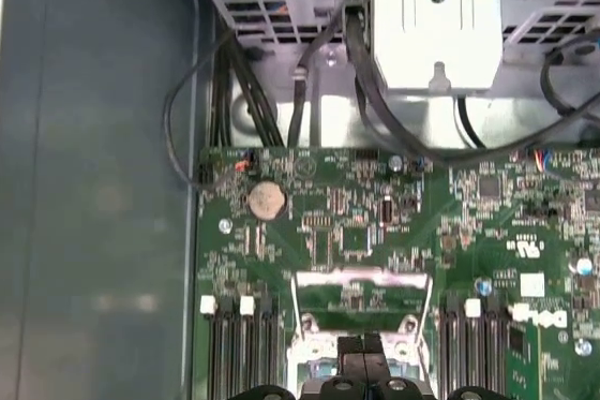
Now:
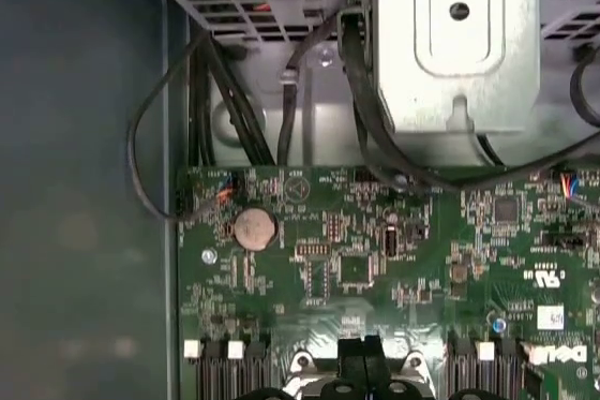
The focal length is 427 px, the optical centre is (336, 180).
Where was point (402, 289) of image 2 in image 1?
[397, 257]
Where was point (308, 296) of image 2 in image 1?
[312, 263]
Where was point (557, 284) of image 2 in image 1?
[537, 254]
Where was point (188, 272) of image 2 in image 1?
[205, 241]
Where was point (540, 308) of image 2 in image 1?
[522, 276]
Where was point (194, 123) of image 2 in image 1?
[216, 113]
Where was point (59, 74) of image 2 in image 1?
[120, 43]
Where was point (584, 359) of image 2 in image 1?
[564, 325]
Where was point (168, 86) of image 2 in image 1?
[197, 74]
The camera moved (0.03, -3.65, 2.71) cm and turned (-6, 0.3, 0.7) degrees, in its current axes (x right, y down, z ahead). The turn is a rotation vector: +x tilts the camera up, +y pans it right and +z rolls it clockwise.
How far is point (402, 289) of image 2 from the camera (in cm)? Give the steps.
In image 1: (397, 257)
Lens distortion: small
Without the rotation = (397, 257) rotated by (6, -0.3, -0.7) degrees = (395, 211)
Disparity in y = 211 - 289 = -78 px
Pixels from centre = 211 - 180 = 31 px
Depth = (focal length × move down - pixels from centre × move ahead) / disparity = (427 × (-3.65) - 31 × 2.71) / (-78) = (-1558.55 - 84.01) / (-78) = -1642.56 / (-78) = 21.1 cm
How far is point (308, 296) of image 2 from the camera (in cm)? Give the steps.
In image 1: (312, 263)
Lens distortion: small
Without the rotation = (312, 263) rotated by (6, -0.3, -0.7) degrees = (311, 218)
Disparity in y = 218 - 296 = -78 px
Pixels from centre = 218 - 180 = 38 px
Depth = (focal length × move down - pixels from centre × move ahead) / disparity = (427 × (-3.65) - 38 × 2.71) / (-78) = (-1558.55 - 102.98) / (-78) = -1661.53 / (-78) = 21.3 cm
